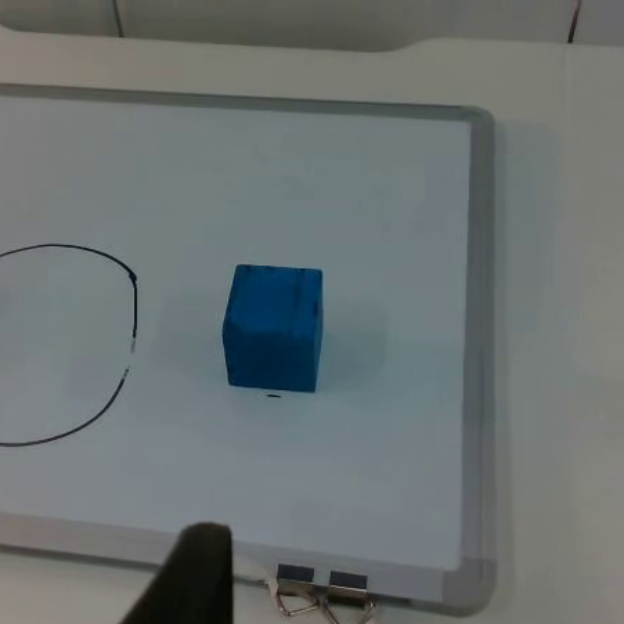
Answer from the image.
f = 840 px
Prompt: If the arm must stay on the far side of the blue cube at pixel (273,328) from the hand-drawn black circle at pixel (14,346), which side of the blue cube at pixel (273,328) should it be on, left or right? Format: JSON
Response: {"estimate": "right"}

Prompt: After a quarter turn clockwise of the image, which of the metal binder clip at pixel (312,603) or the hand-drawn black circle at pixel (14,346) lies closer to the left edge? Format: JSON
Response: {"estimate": "the metal binder clip"}

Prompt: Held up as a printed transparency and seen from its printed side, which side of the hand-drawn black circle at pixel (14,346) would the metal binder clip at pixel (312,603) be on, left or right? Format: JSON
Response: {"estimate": "right"}

